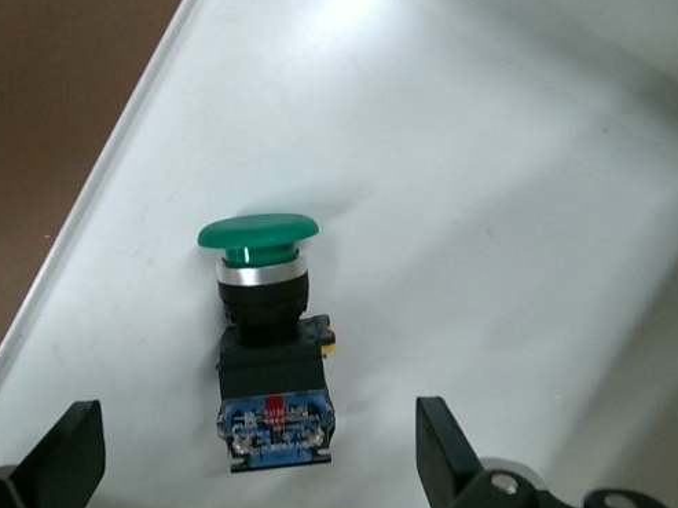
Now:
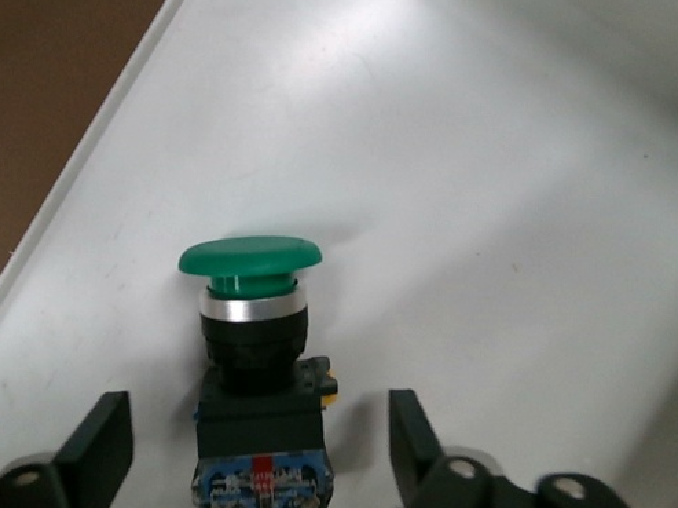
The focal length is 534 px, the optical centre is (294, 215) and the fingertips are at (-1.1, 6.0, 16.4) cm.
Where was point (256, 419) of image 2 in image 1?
[267, 366]
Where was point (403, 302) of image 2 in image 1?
[392, 265]
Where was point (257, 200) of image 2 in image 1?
[263, 182]
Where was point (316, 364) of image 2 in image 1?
[318, 321]
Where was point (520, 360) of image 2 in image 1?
[498, 314]
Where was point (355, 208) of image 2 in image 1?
[348, 186]
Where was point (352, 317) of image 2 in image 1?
[348, 279]
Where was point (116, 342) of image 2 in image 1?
[147, 307]
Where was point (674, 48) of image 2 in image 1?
[631, 40]
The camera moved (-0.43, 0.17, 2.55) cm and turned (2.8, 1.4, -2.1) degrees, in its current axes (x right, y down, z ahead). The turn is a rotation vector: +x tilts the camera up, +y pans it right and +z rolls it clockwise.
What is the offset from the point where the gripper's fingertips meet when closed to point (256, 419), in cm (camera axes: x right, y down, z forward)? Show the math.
Same point in image 1: (267, 366)
Lens distortion: small
Without the rotation = (267, 366) rotated by (-2.8, -1.4, 2.1) degrees = (247, 394)
Parallax in y = 394 - 419 = -25 px
Pixels from centre = 394 - 215 = 179 px
Depth = (focal length × move down - pixels from centre × move ahead) / parallax = (534 × 0.17 - 179 × 2.55) / (-25) = (90.78 - 456.45) / (-25) = -365.67 / (-25) = 14.6 cm
Right of the camera = (x - centre x) × depth / focal length = (256 - 294) × 14.6 / 534 = -1.0 cm
Down from the camera = (y - centre y) × depth / focal length = (419 - 215) × 14.6 / 534 = 5.6 cm
From the fingertips = (right, down, depth) - fingertips = (-1.0, 5.6, 14.6) - (-1.1, 6.0, 16.4) = (0.1, -0.4, -1.8) cm
Between the fingers? yes
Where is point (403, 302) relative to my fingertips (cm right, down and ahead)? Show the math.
Same point in image 1: (392, 265)
Lens distortion: small
Without the rotation = (392, 265) rotated by (-2.8, -1.4, 2.1) degrees = (377, 295)
Parallax in x = 377 - 403 = -26 px
Pixels from centre = 377 - 294 = 83 px
Depth = (focal length × move right - pixels from centre × move ahead) / parallax = (534 × (-0.43) - 83 × 2.55) / (-26) = (-229.62 - 211.65) / (-26) = -441.27 / (-26) = 17.0 cm
Right of the camera = (x - centre x) × depth / focal length = (403 - 294) × 17.0 / 534 = 3.5 cm
Down from the camera = (y - centre y) × depth / focal length = (302 - 215) × 17.0 / 534 = 2.8 cm
From the fingertips = (right, down, depth) - fingertips = (3.5, 2.8, 17.0) - (-1.1, 6.0, 16.4) = (4.6, -3.2, 0.6) cm
Between the fingers? no
